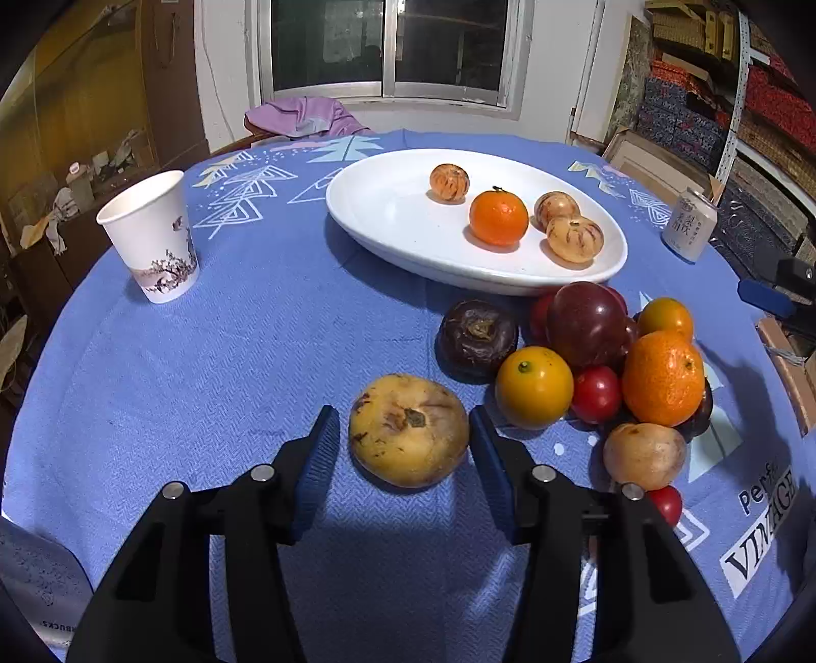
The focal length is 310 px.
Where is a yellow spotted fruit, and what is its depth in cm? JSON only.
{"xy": [408, 430], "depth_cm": 10.2}
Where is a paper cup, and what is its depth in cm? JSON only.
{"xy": [151, 237], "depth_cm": 14.9}
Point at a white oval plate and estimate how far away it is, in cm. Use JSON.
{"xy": [388, 214], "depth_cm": 25.1}
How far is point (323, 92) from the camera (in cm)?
104.2
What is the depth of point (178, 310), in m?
0.182
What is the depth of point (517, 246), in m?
0.229
